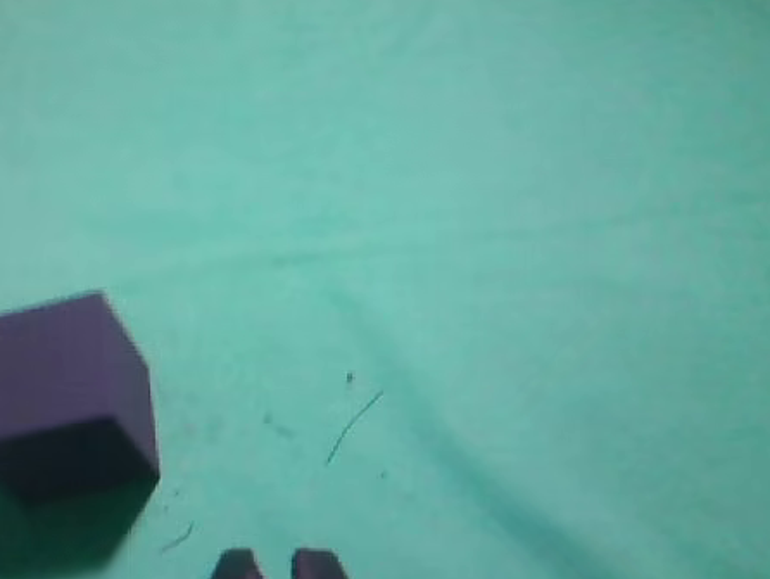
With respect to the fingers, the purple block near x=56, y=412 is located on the left.
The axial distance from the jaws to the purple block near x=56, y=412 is 0.147m.
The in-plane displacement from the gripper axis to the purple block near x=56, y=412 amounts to 0.066m left and 0.055m down.
